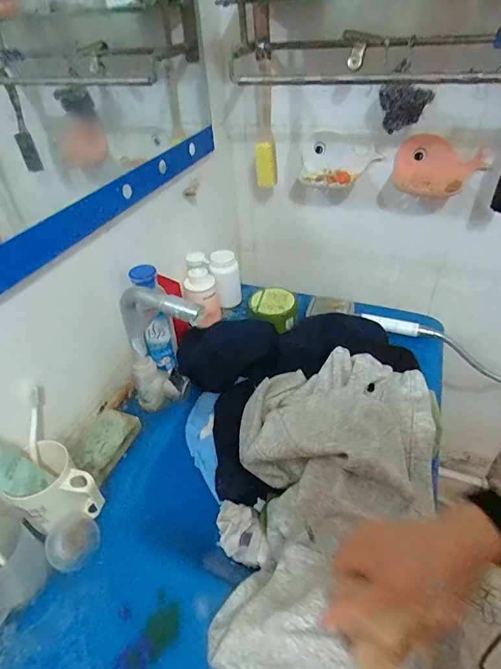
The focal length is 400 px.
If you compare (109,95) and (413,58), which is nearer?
(413,58)

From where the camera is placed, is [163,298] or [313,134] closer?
[163,298]

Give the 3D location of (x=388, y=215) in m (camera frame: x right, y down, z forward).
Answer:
(0.286, -0.245, 0.835)

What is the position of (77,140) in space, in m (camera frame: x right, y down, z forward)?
(-0.421, -0.471, 0.980)

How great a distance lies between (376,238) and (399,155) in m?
0.19

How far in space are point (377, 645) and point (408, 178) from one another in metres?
0.75

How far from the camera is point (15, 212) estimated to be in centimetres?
119.9

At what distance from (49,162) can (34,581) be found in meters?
0.97

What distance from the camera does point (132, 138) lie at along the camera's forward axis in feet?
3.04

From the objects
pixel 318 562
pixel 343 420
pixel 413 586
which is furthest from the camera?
pixel 343 420

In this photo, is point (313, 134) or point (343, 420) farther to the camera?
point (313, 134)

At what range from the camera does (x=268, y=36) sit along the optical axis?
0.70m

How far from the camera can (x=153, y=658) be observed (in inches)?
17.10

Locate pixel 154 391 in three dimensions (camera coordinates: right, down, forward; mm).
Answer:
(-158, 94, 664)

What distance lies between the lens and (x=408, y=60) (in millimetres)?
615

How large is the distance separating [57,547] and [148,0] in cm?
83.6

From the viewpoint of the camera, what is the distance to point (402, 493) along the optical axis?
1.686 feet

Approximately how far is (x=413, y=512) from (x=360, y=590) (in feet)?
0.56

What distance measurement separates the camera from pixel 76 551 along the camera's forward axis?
0.50m

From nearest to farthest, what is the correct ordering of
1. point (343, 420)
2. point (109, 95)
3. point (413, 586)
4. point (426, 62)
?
point (413, 586) < point (343, 420) < point (426, 62) < point (109, 95)

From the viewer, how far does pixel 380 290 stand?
1.00 meters

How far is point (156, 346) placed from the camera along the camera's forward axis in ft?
2.24

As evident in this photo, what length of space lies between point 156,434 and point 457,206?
2.251ft
